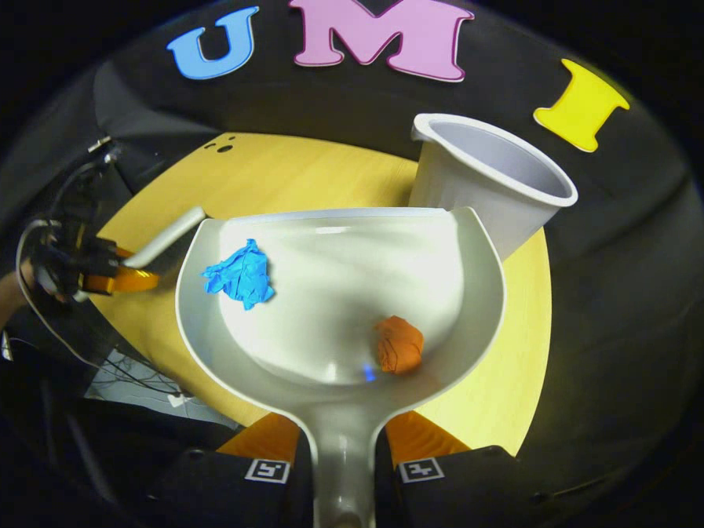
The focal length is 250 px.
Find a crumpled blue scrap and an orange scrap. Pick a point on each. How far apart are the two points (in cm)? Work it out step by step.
Crumpled blue scrap: pixel (239, 272), depth ≈ 16.8 cm
Orange scrap: pixel (399, 344), depth ≈ 14.5 cm
Gap across the image ≈ 11.8 cm
Depth gap = 16.8 - 14.5 = 2.3 cm
Straight-line distance = sqrt(gap across the image^2 + depth gap^2) = sqrt(11.8^2 + 2.3^2) = 12.0 cm
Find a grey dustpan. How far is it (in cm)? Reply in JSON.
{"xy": [341, 293], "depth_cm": 16.6}
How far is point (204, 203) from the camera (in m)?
0.290
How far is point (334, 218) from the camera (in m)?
0.172
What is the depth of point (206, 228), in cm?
16.6
